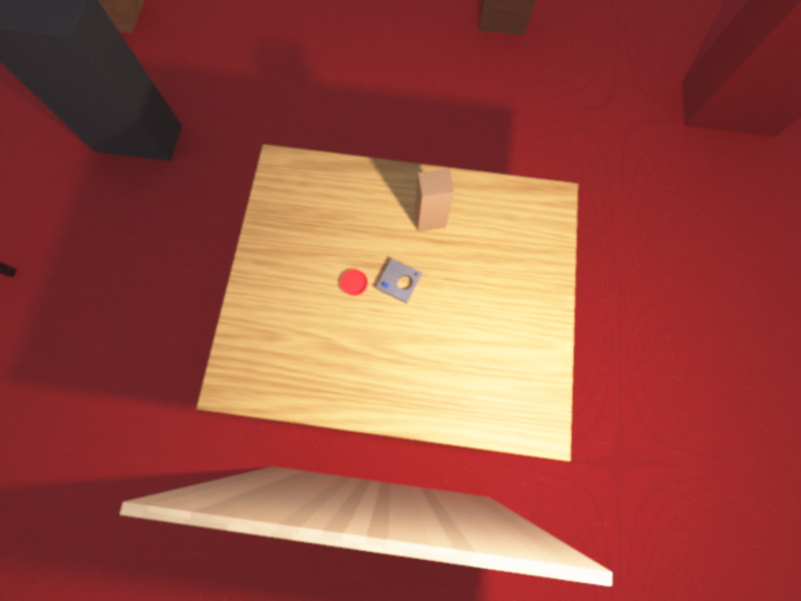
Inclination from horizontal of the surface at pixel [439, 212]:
90°
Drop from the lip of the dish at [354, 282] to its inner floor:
0.8cm
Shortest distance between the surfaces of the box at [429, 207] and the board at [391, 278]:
9.8cm
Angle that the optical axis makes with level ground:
74°
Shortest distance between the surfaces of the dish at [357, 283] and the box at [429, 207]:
17.3cm
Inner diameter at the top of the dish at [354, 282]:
5.8cm
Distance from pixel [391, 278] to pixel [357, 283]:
8.2cm
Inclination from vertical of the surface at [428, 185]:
90°
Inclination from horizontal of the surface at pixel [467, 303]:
0°
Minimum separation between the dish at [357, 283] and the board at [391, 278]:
2.1cm
